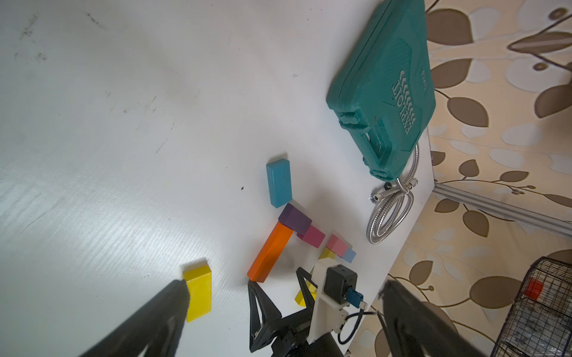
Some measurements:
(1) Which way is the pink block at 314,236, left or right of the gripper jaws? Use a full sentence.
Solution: Measured against the claw, the pink block at 314,236 lies right.
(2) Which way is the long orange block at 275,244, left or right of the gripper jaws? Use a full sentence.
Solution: Measured against the claw, the long orange block at 275,244 lies left.
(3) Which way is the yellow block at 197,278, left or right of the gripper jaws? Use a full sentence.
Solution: Measured against the claw, the yellow block at 197,278 lies left.
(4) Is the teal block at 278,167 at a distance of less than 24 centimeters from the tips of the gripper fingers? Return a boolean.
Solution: true
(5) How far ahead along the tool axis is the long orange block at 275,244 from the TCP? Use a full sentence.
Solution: Moving straight along its axis, the tool tip reaches the level of the long orange block at 275,244 after 164 millimeters.
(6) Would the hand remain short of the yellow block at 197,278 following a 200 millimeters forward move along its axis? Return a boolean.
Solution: false
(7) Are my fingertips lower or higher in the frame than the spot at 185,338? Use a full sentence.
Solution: The fingertips are higher in the frame.
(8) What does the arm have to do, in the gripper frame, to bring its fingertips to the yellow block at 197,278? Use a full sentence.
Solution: Measured from the fingertips in the tool frame, the yellow block at 197,278 lies 104 millimeters left, 119 millimeters down and 99 millimeters forward.
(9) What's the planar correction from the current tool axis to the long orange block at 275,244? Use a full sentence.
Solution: To center the long orange block at 275,244 on the tool axis, the gripper moves 15 millimeters left and 132 millimeters down.
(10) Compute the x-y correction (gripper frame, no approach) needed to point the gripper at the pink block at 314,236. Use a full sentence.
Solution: The alignment correction needed for the pink block at 314,236 in the gripper frame is 52 millimeters right and 158 millimeters down.
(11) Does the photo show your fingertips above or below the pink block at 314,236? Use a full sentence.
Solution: In the photo, the fingertips are below the pink block at 314,236.
